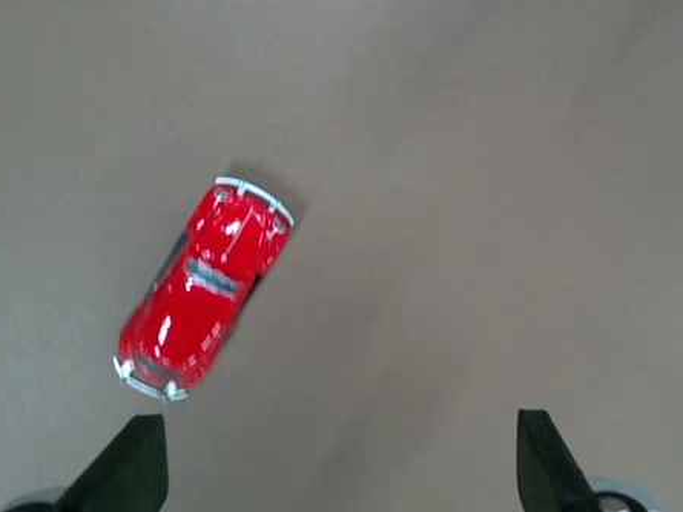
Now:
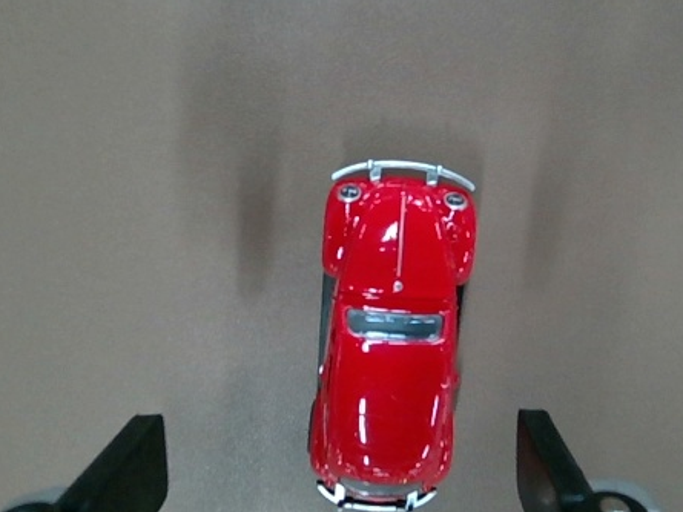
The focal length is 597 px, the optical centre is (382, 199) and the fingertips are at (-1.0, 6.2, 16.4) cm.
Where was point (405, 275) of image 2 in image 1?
[231, 254]
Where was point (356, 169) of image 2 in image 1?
[231, 183]
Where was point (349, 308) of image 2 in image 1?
[190, 257]
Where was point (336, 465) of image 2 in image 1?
[136, 347]
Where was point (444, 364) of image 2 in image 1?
[228, 314]
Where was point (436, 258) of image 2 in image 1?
[253, 253]
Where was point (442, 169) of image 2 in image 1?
[279, 205]
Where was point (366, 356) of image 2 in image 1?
[186, 291]
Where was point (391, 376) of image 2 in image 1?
[195, 308]
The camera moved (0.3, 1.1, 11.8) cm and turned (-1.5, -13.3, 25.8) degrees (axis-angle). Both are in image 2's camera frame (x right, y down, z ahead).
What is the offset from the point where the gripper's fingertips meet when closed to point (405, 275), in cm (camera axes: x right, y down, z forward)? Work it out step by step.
Same point in image 1: (231, 254)
Lens distortion: small
Corrected for the turn = (231, 254) rotated by (1.5, 13.3, -25.8) degrees = (403, 266)
Shift in y = 266 - 275 = -9 px, too small to triangulate
Depth by eye ≈ 17.1 cm
Right of the camera = (x - centre x) × depth / focal length = (405 - 382) × 17.1 / 597 = 0.7 cm
Down from the camera = (y - centre y) × depth / focal length = (275 - 199) × 17.1 / 597 = 2.2 cm
Offset = (right, down, depth) - fingertips = (0.7, 2.2, 17.1) - (-1.0, 6.2, 16.4) = (1.7, -4.0, 0.7) cm
Would the fingertips close on that exact spot? no
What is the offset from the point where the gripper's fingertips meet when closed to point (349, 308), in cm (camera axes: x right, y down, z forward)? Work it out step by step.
Same point in image 1: (190, 257)
Lens distortion: small, but the shift is too small to rely on once the turn is undone
Depth by eye ≈ 17.1 cm
Right of the camera = (x - centre x) × depth / focal length = (349 - 382) × 17.1 / 597 = -0.9 cm
Down from the camera = (y - centre y) × depth / focal length = (308 - 199) × 17.1 / 597 = 3.1 cm
Offset = (right, down, depth) - fingertips = (-0.9, 3.1, 17.1) - (-1.0, 6.2, 16.4) = (0.1, -3.1, 0.7) cm
Would the fingertips close on that exact spot? no
